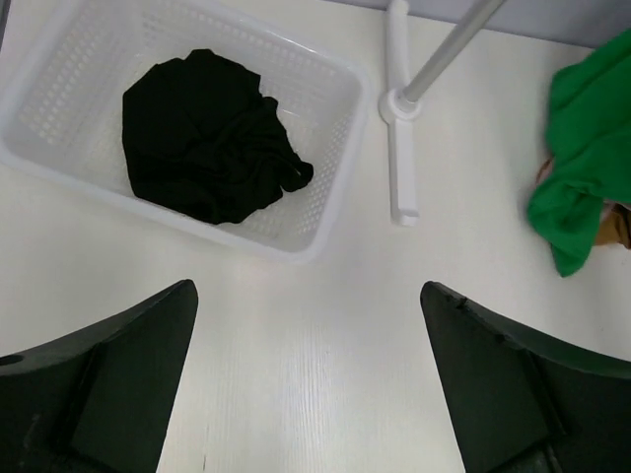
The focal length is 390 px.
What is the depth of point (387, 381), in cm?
49.1
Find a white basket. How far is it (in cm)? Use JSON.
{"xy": [335, 197], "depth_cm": 42.3}
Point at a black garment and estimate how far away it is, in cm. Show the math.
Position in the image: (208, 138)
Edges: (160, 64), (244, 219)
Size in the image = sqrt((244 - 160)^2 + (219 - 64)^2) = 176 px
Actual size: about 21.1 cm
Distance = focal length * actual size / size in the image = 390 * 21.1 / 176 = 46.8 cm
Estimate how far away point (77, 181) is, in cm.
36.9
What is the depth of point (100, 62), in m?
0.465
